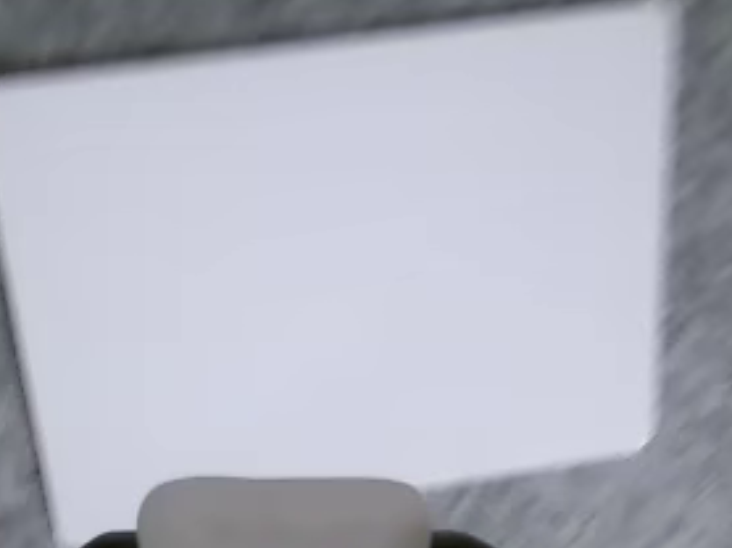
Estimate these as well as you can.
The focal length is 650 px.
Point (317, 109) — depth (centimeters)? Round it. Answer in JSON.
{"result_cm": 17}
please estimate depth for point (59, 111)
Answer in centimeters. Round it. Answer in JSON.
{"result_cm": 15}
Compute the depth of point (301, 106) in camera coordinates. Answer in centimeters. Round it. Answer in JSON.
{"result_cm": 17}
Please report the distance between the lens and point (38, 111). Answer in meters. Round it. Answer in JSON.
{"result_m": 0.15}
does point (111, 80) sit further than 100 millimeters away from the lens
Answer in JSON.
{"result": true}
